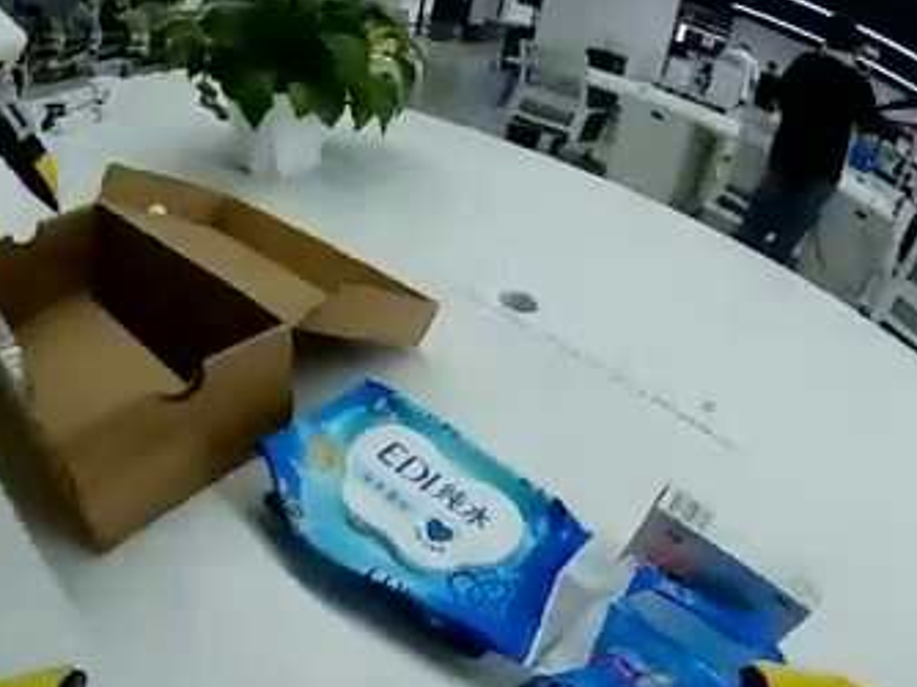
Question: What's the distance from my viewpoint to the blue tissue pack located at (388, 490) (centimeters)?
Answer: 31.7 centimeters

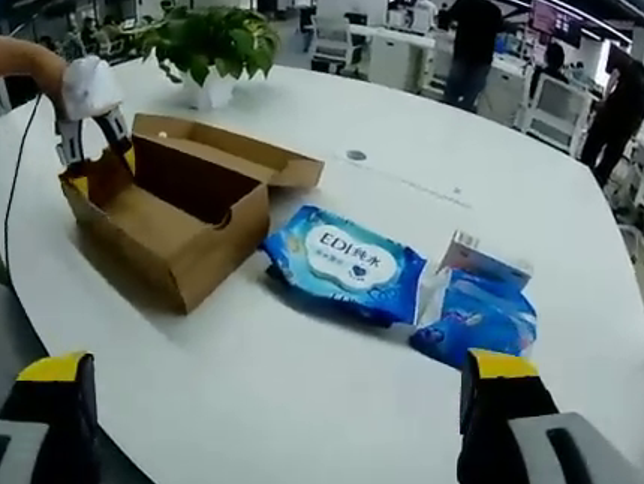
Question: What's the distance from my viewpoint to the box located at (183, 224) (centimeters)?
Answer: 44.4 centimeters

